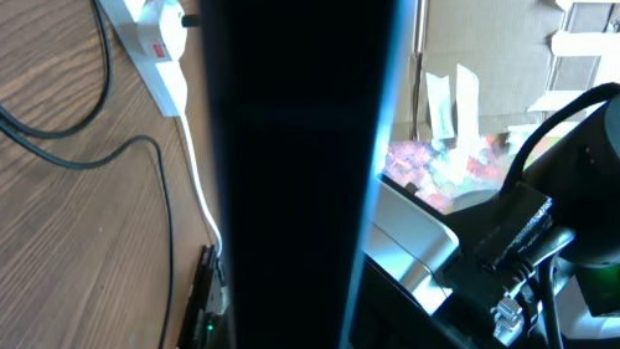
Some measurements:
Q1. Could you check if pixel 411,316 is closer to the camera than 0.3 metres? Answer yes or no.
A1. yes

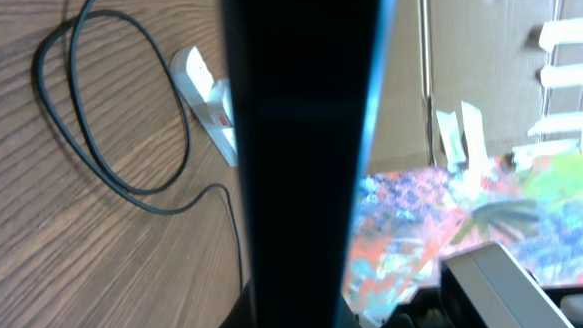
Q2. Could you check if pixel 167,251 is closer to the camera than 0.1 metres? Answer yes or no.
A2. no

